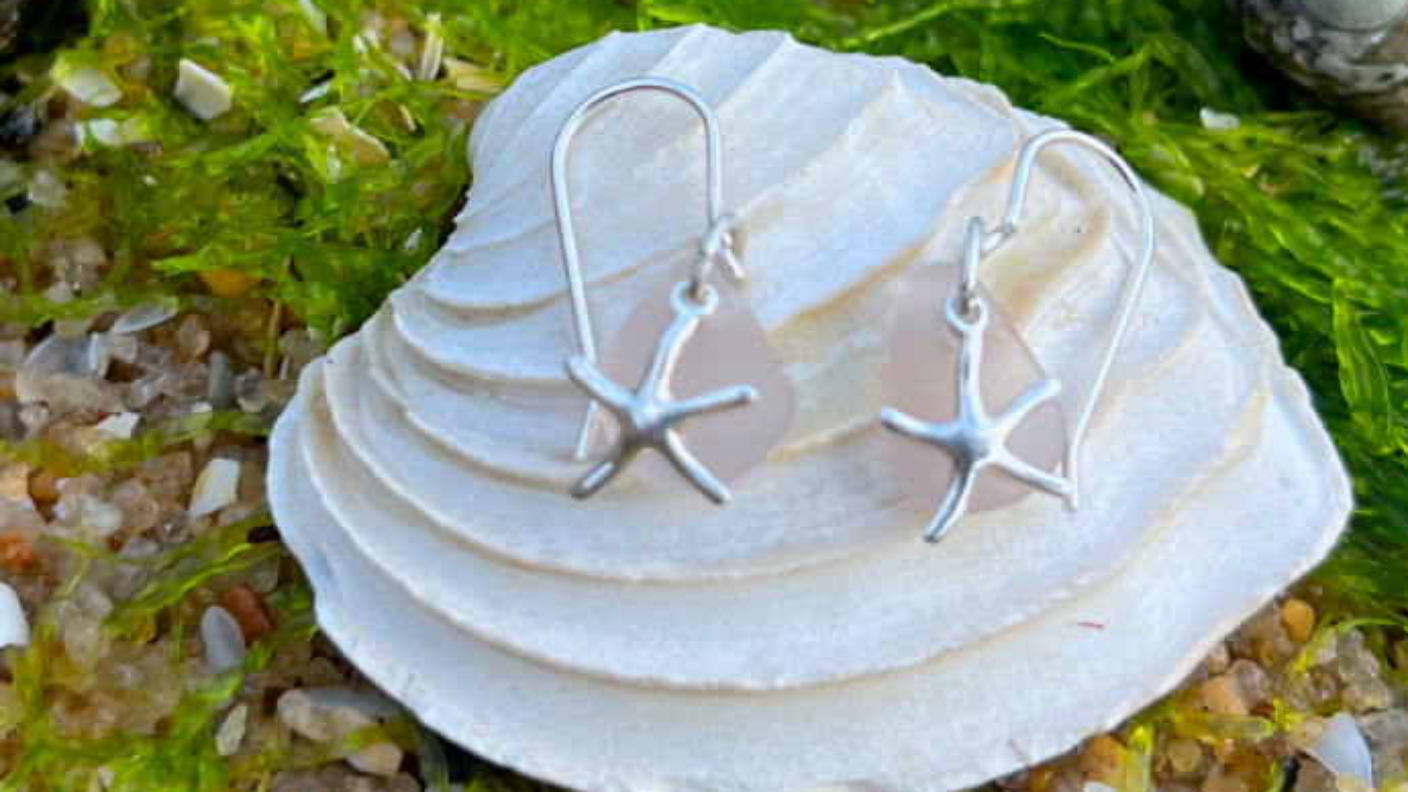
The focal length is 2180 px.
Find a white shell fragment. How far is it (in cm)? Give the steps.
Position in the image: (825, 517)
Opposite edges: (278, 460), (1331, 452)
Size in the image = √((1331 − 278)² + (460 − 452)²) = 1053 px
True size ≈ 7.4 cm
Depth = focal length × true size / size in the image = 2180 × 7.4 / 1053 = 15.3 cm
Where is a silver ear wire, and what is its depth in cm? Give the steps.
Position in the image: (688, 309)
Opposite edges: (647, 76), (656, 452)
Size in the image = √((656 − 647)² + (452 − 76)²) = 376 px
True size ≈ 2.5 cm
Depth = focal length × true size / size in the image = 2180 × 2.5 / 376 = 14.5 cm
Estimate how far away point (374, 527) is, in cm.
15.7
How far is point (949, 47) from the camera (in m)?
0.200
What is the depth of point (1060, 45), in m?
0.204
